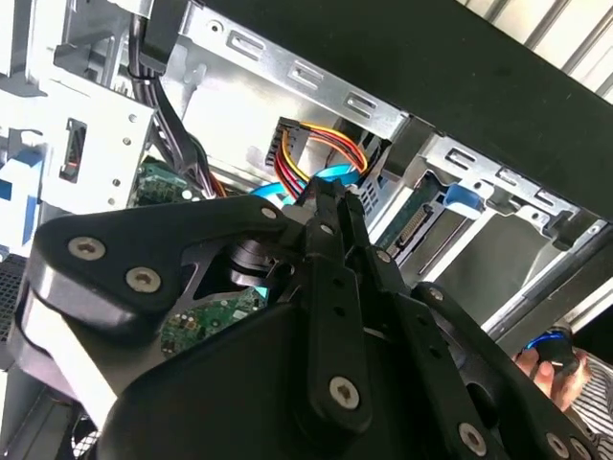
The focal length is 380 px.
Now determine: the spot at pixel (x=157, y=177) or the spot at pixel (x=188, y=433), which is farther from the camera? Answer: spot at pixel (x=157, y=177)
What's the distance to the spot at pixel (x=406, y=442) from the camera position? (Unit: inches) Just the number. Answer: 2.7
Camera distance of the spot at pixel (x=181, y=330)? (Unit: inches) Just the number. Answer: 16.5
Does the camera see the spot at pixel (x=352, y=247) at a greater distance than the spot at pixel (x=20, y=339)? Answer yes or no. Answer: yes
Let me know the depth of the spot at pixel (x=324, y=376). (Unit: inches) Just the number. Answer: 2.5
